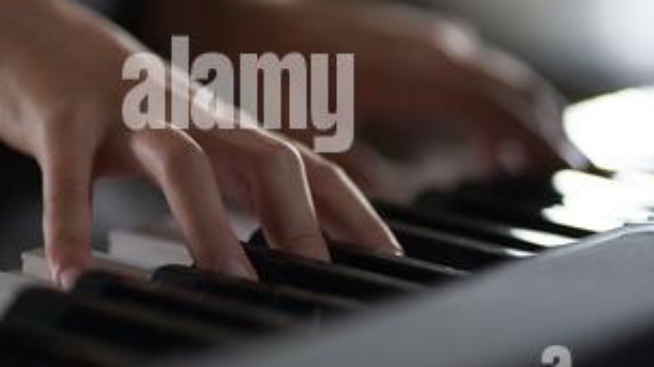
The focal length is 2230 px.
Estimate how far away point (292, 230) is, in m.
0.809
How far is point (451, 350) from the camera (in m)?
0.657
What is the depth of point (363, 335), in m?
0.669
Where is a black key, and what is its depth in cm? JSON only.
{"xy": [114, 323], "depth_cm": 71.5}
